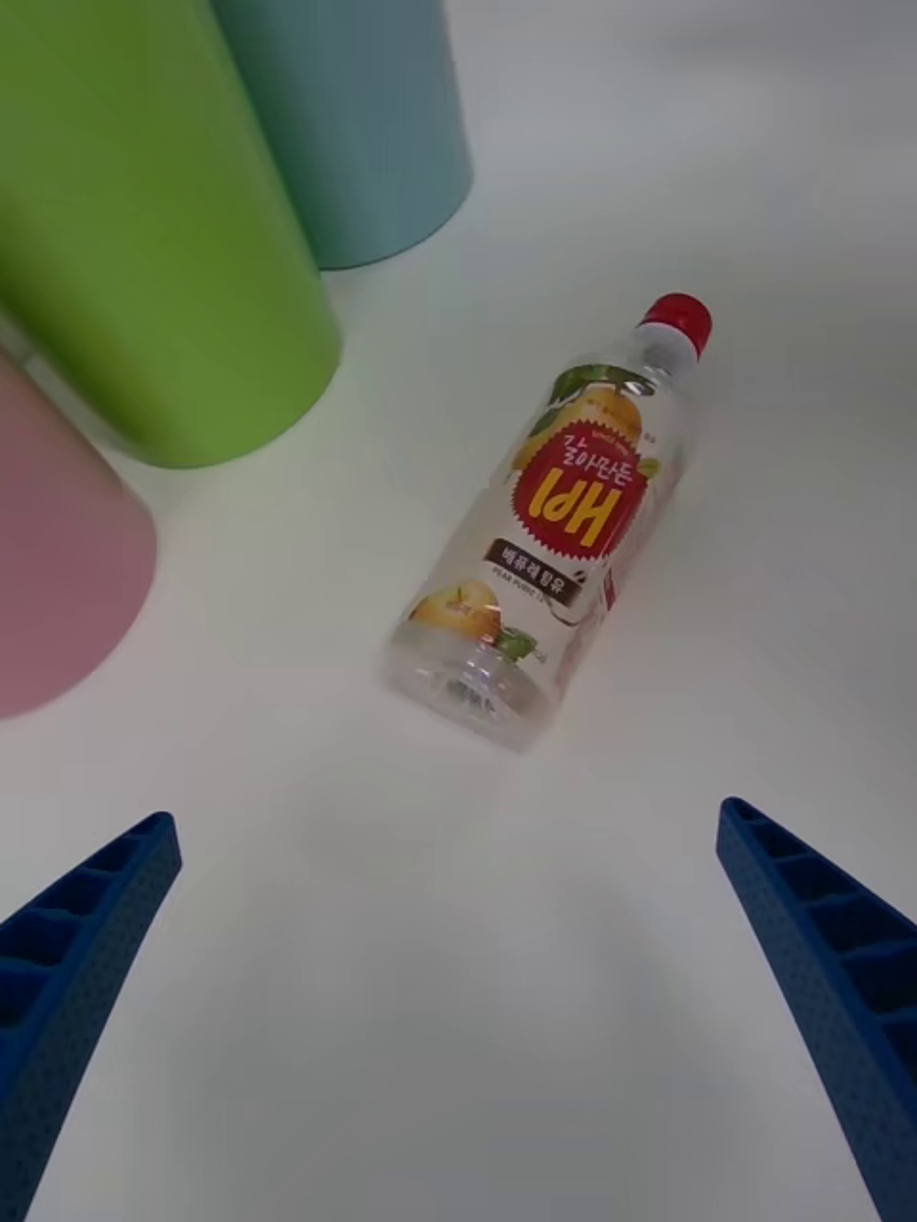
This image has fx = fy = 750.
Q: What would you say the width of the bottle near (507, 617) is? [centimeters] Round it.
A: approx. 6 centimeters
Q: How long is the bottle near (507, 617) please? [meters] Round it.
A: approx. 0.21 meters
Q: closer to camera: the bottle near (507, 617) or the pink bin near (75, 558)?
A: the bottle
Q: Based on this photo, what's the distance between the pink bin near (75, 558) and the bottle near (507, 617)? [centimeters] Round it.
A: approx. 21 centimeters
